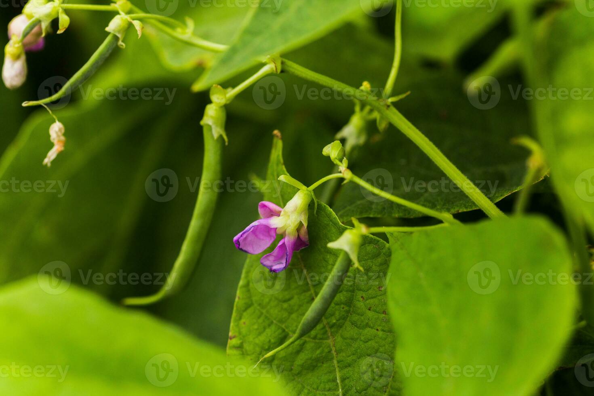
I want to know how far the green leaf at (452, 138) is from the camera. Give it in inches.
Looks like 10.9 inches.
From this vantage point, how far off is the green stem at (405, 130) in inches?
I'd say 8.3 inches.
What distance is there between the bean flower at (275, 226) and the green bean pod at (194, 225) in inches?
I get 1.3 inches.
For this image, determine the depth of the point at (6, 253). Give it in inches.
12.9 inches from the camera.
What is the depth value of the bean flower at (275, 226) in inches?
Its depth is about 8.3 inches.
